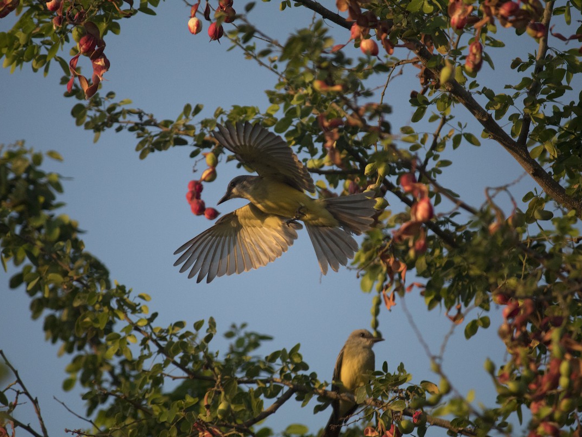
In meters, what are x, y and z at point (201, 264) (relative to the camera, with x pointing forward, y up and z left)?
(11.49, -0.44, 0.87)

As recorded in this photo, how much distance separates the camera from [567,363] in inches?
146

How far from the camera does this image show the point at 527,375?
4014 millimetres

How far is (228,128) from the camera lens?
875 centimetres

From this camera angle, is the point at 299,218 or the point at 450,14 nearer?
the point at 450,14

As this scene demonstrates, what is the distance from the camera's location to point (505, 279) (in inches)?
224

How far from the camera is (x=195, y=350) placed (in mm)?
7718

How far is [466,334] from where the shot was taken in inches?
273

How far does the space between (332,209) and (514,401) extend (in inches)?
213

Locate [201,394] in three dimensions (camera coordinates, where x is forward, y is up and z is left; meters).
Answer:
(9.84, -1.47, 0.75)

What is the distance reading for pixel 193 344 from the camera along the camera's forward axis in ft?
25.6

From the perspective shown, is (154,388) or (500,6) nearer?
(500,6)

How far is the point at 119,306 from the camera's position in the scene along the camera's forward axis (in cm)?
765

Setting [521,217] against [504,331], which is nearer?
[504,331]

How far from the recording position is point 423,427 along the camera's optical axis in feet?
21.6

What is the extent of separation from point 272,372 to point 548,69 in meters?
2.64

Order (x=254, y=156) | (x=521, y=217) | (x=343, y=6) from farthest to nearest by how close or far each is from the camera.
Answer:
(x=254, y=156)
(x=521, y=217)
(x=343, y=6)

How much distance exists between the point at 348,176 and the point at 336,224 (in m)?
1.22

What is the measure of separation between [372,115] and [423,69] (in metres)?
2.99

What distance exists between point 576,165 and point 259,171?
363 centimetres

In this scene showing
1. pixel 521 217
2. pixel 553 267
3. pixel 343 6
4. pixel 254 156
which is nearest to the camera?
pixel 553 267

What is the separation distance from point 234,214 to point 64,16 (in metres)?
5.16

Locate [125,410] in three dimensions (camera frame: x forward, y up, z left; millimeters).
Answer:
(7820, -1273, 1097)
